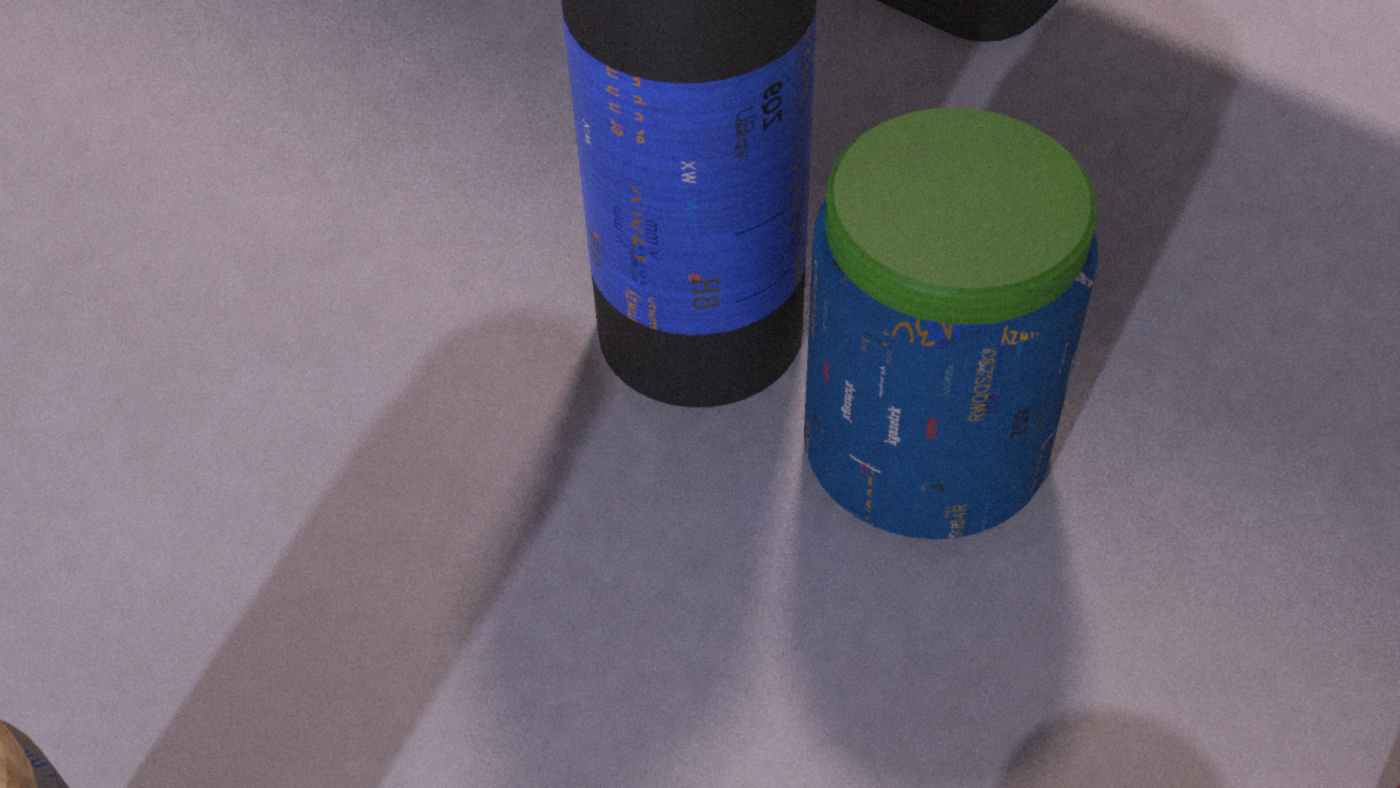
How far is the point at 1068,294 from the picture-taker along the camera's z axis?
0.469 metres

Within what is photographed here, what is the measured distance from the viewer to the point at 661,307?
1.778 ft

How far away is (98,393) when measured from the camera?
59.2cm

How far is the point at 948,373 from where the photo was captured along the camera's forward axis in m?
0.470

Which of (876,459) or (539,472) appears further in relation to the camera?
(539,472)

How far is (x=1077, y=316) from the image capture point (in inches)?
18.75

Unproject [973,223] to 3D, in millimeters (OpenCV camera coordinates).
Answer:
(78, -49, 464)

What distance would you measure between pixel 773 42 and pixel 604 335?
0.153m

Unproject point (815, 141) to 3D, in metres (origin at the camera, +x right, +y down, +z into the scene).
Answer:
(0.047, -0.103, 0.666)

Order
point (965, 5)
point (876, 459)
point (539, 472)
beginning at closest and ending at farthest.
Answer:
point (876, 459)
point (539, 472)
point (965, 5)

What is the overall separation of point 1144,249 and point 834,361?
0.615ft

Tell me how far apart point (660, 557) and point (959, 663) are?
10.4 cm

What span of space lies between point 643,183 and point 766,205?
4.1 centimetres

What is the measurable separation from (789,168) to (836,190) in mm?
40

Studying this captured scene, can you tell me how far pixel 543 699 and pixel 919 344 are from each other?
163 millimetres

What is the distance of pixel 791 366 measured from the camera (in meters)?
0.592

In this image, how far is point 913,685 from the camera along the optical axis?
511 mm

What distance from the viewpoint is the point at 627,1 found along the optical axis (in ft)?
1.462

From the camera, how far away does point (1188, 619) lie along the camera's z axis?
523 mm

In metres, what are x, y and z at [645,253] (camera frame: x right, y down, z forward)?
(-0.018, -0.045, 0.524)

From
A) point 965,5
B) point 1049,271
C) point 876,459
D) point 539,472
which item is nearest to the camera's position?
point 1049,271

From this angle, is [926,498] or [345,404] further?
[345,404]
